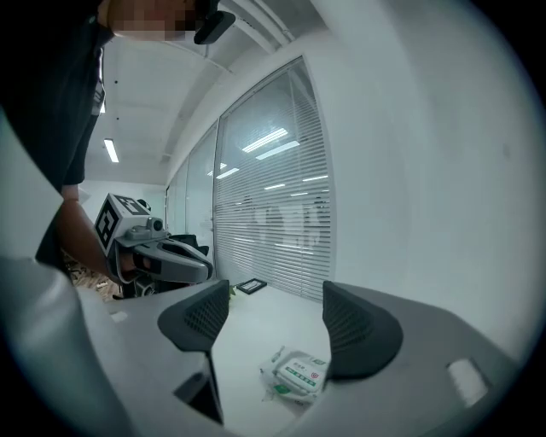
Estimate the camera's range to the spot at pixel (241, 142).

It's about 1021 mm away.

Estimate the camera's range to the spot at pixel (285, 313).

It's about 509 mm away.

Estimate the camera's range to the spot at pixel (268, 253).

It's about 826 mm away.

